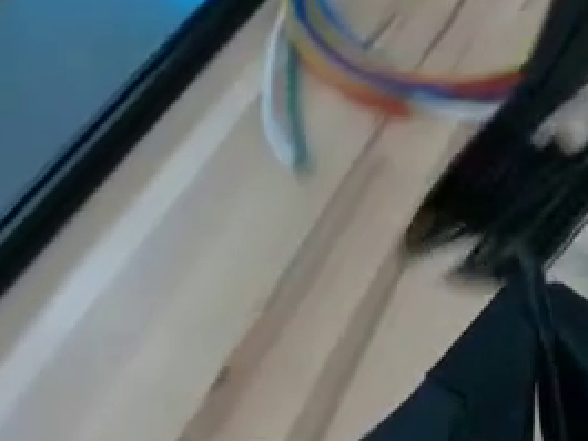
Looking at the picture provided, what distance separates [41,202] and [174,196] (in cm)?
6.7

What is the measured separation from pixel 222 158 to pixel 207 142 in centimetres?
1.9

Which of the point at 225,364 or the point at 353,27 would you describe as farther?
the point at 353,27

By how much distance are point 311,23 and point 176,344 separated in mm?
226

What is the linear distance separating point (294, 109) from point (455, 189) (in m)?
0.252

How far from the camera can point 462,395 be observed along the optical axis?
2.68 inches

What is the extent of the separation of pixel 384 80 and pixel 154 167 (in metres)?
0.140

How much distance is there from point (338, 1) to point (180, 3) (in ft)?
6.268

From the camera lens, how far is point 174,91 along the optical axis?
0.468 meters

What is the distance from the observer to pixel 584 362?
7.2 centimetres

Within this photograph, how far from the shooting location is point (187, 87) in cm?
47.6

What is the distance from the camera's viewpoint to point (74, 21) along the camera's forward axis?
2.392 metres

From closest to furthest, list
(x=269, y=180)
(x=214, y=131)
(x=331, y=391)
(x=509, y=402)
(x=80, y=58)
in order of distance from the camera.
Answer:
(x=509, y=402) < (x=331, y=391) < (x=269, y=180) < (x=214, y=131) < (x=80, y=58)

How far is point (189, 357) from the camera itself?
33.7 centimetres

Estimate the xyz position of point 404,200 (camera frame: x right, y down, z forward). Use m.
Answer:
(0.055, -0.010, 0.354)

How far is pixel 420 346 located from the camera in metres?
0.299

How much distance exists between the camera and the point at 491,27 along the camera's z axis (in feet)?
1.380

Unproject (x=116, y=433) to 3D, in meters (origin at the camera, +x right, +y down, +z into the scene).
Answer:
(-0.072, 0.089, 0.325)

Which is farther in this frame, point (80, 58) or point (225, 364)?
point (80, 58)

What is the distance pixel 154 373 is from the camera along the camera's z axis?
0.338 m

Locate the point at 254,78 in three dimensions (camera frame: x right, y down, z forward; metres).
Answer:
(-0.023, -0.088, 0.460)

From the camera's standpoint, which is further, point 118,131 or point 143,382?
point 118,131

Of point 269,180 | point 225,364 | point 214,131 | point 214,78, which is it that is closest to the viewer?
point 225,364
